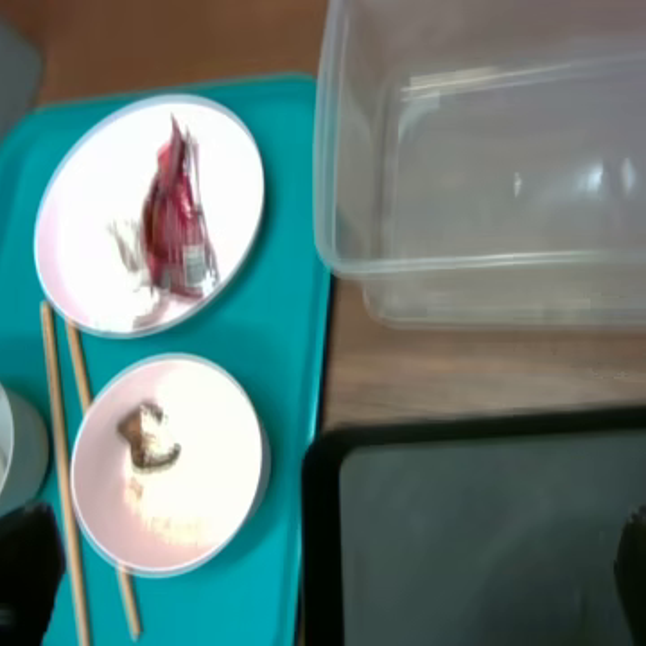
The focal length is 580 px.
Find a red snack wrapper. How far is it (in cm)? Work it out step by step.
Position in the image: (180, 252)
Opposite edges: (144, 216), (200, 206)
Size in the image = √((200 - 144)² + (216 - 206)²) = 57 px
Real size ≈ 4.0 cm
Depth = focal length × real size / size in the image = 580 × 4.0 / 57 = 40.7 cm
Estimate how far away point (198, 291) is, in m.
0.396
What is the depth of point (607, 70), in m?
0.367
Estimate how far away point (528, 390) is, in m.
0.329
